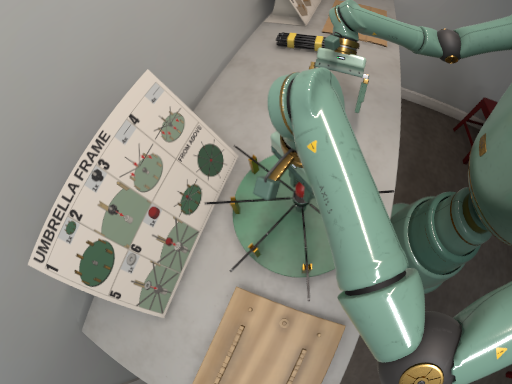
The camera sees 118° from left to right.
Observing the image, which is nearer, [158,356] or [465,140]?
[158,356]

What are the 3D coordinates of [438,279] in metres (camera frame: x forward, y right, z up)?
(0.650, 0.623, -0.299)

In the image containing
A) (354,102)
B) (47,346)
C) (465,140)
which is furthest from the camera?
(465,140)

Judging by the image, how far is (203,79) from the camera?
736 mm

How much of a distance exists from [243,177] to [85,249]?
380mm

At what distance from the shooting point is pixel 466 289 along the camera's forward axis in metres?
1.012

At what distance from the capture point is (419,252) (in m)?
0.670

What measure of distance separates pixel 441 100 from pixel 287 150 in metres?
1.960

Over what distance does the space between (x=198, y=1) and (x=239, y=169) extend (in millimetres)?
512

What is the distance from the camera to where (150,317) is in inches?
18.40

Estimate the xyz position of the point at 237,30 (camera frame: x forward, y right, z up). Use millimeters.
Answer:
(809, -71, 618)

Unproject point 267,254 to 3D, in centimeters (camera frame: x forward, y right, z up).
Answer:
(49.3, 2.3, -12.7)

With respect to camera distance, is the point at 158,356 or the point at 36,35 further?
the point at 158,356

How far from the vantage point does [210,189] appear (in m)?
0.550

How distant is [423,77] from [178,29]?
1.734 m

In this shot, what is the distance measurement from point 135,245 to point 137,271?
0.052m

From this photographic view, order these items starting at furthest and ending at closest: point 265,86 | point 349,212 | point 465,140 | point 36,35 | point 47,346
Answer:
point 465,140 → point 265,86 → point 47,346 → point 36,35 → point 349,212

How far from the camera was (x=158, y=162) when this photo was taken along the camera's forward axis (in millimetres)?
453

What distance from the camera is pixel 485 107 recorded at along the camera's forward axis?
3.504 ft

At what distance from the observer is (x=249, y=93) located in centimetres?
71.3

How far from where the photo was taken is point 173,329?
0.452 m

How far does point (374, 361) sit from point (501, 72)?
6.637 ft
